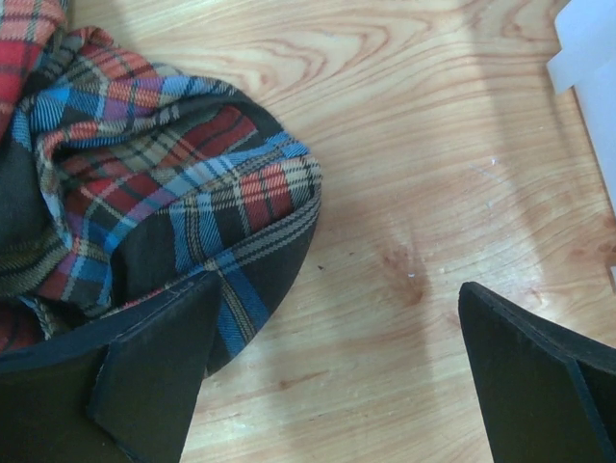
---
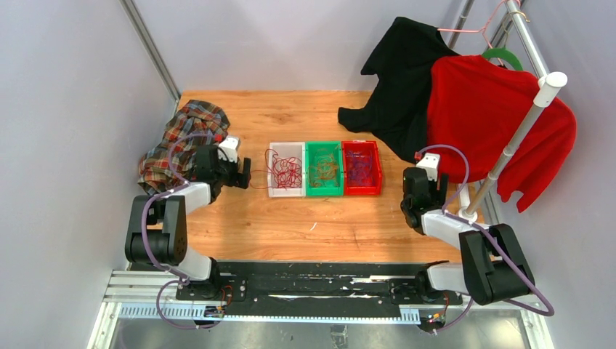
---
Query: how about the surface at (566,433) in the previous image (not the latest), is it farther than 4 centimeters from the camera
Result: yes
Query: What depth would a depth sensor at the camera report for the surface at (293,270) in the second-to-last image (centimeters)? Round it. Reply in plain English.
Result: Maybe 16 centimeters.
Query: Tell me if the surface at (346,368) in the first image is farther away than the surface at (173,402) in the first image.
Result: yes
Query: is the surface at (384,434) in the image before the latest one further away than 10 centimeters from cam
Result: yes
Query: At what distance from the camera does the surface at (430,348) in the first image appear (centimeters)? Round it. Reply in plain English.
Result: That's 17 centimeters.
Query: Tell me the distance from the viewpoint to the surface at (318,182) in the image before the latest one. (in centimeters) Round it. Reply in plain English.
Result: The camera is 15 centimeters from the surface at (318,182) in the image before the latest one.
